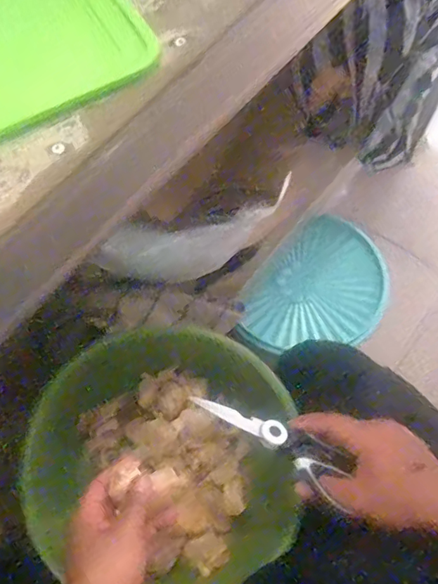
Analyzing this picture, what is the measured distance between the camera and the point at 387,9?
0.778m

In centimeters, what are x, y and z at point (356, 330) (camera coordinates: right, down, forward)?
(23.3, 6.7, 88.2)

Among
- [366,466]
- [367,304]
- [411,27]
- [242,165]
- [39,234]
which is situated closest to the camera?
[39,234]

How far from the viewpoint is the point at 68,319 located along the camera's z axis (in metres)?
0.613

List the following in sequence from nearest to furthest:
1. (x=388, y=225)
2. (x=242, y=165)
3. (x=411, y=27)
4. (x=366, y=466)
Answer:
(x=366, y=466) < (x=242, y=165) < (x=411, y=27) < (x=388, y=225)

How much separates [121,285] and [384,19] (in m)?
0.552

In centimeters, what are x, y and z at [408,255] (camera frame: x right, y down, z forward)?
(46.7, -8.7, 130.4)

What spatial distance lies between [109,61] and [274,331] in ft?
1.996

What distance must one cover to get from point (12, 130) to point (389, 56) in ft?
2.252

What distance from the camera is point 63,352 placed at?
1.990 ft

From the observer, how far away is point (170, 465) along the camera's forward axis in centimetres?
61.2

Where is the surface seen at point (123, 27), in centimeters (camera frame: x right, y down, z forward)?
(-6.5, -18.0, 35.0)

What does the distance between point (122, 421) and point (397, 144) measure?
64.1 centimetres

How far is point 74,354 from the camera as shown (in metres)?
0.613

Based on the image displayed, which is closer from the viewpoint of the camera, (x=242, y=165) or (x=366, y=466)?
(x=366, y=466)

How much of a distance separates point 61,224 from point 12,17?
0.506 feet

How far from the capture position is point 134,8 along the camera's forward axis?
0.358 metres

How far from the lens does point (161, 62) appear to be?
0.339 meters

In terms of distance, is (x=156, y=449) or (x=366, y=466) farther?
(x=156, y=449)

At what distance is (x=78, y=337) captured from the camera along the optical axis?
0.616m

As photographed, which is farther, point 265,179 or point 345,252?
point 345,252

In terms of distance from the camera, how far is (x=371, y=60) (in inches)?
32.10

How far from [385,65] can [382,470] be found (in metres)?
0.640
